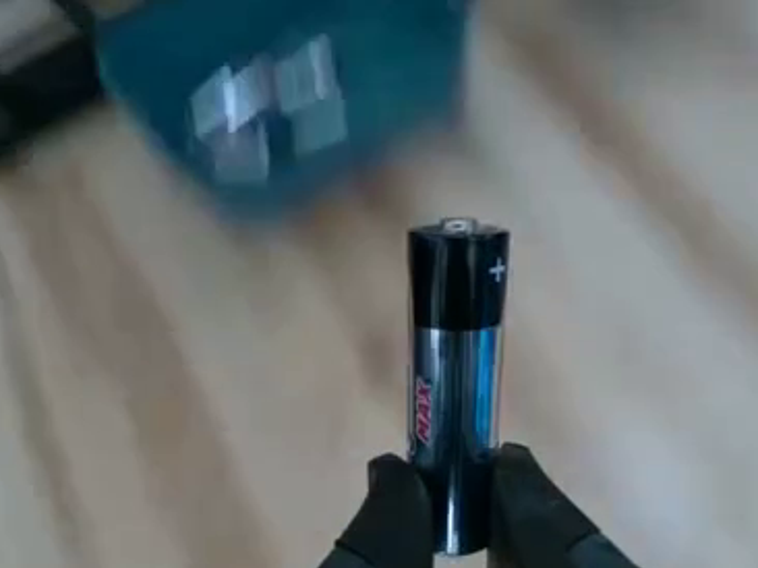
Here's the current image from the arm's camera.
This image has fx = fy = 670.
The real-world length of the silver-and-black battery comes to approximately 4.5cm.
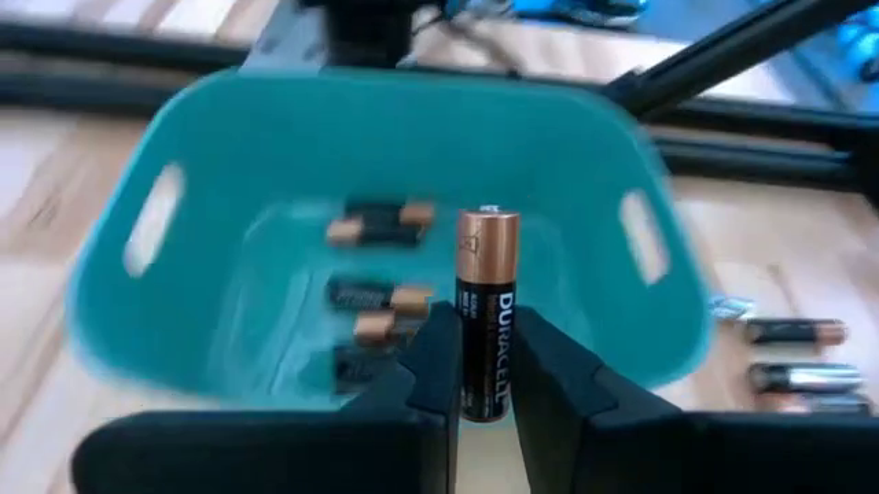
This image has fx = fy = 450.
The real-world length of the black-and-copper battery comes to approximately 4.6cm.
